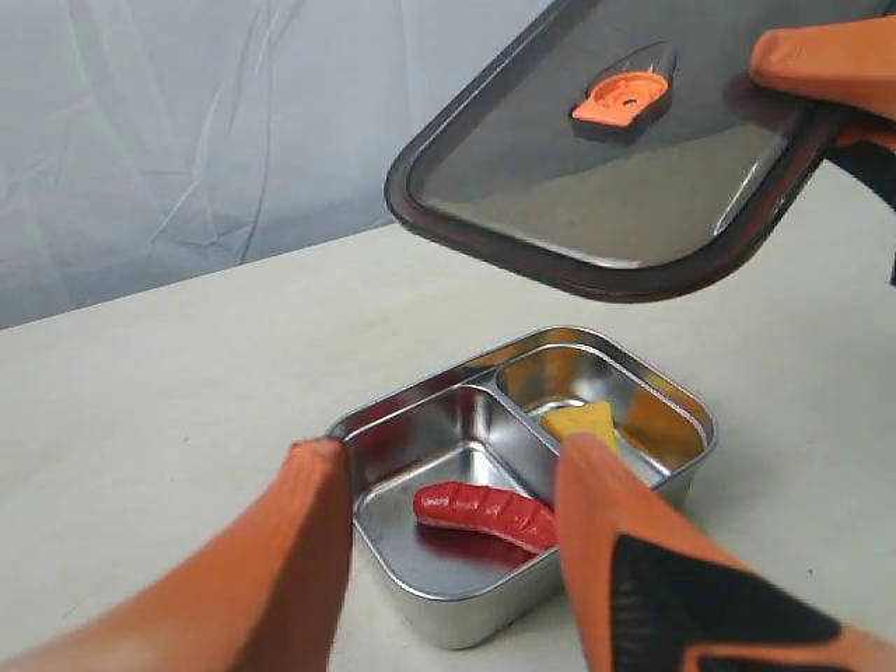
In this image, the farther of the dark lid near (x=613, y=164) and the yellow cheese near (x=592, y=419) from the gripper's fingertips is the yellow cheese.
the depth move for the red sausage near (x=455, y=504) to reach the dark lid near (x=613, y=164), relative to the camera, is closer
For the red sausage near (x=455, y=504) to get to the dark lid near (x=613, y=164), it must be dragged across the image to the right.
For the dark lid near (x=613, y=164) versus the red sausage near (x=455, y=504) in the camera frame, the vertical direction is up.
